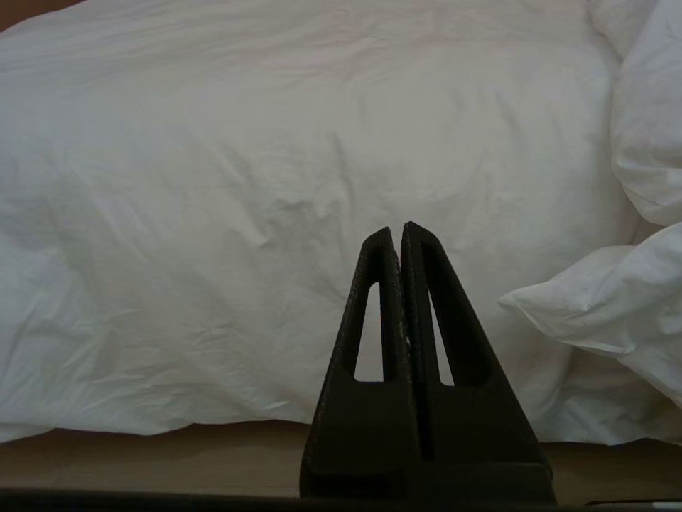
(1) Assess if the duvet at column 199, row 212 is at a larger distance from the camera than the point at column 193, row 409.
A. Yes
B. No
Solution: B. No
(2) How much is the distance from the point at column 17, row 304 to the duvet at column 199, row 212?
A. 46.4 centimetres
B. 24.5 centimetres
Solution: B. 24.5 centimetres
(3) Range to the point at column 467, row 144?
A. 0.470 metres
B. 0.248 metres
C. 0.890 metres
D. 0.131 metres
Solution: A. 0.470 metres
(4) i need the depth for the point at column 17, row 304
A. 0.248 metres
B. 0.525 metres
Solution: B. 0.525 metres
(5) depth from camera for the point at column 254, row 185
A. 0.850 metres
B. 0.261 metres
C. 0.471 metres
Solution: C. 0.471 metres
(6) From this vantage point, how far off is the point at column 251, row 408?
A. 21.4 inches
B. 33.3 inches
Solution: A. 21.4 inches
